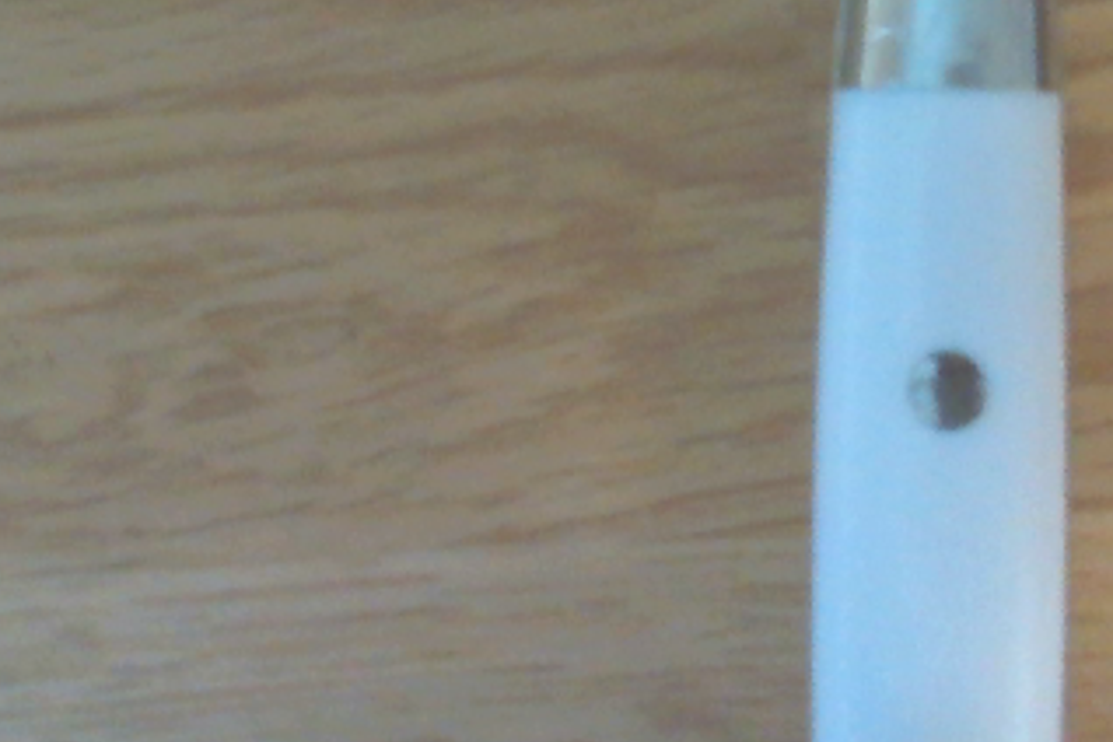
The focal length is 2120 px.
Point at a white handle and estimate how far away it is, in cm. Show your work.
Location: (939, 526)
Edge pixels: (817, 511), (1062, 511)
Apparent span = 1062 - 817 = 245 px
True span ≈ 1.4 cm
Depth = focal length · true span / apparent span = 2120 · 1.4 / 245 = 12.1 cm
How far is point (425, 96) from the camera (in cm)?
14.8
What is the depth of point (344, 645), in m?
0.147
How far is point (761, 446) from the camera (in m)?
0.146
